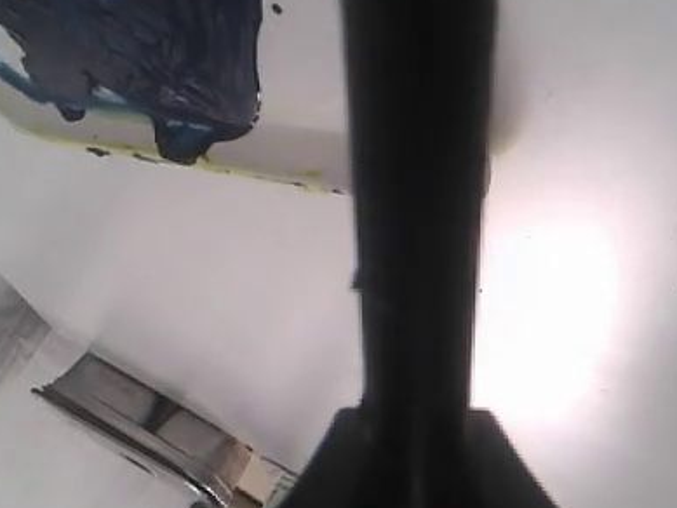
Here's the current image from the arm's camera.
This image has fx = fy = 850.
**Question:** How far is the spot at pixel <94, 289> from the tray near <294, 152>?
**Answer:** About 41.6 cm.

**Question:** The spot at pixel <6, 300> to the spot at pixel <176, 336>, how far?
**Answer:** About 42.0 cm.

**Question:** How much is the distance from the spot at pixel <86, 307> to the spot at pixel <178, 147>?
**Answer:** About 45.0 cm.

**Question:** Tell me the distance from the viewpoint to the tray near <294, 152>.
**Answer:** About 26.3 cm.

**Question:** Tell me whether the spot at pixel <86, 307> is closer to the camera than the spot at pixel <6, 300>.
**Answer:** Yes.

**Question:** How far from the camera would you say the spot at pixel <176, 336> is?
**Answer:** About 61.9 cm.

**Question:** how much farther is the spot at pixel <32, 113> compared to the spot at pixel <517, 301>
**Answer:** About 9.9 cm.

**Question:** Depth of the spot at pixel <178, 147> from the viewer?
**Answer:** About 30.3 cm.

